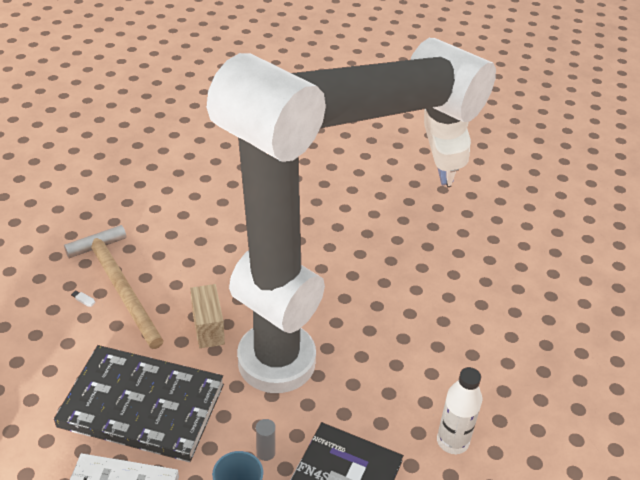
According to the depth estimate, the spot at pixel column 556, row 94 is one hundred ninety-seven centimetres from the camera.
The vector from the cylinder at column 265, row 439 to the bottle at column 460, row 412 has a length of twenty-eight centimetres.
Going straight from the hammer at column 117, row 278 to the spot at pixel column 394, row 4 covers one hundred twenty-two centimetres.
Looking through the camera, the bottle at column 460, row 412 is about one hundred seventeen centimetres away.
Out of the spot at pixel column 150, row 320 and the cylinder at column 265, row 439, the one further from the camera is the spot at pixel column 150, row 320.
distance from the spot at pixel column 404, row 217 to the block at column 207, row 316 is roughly forty-eight centimetres
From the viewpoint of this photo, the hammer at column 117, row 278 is one hundred forty-four centimetres away.
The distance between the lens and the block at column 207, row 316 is one hundred thirty-four centimetres.
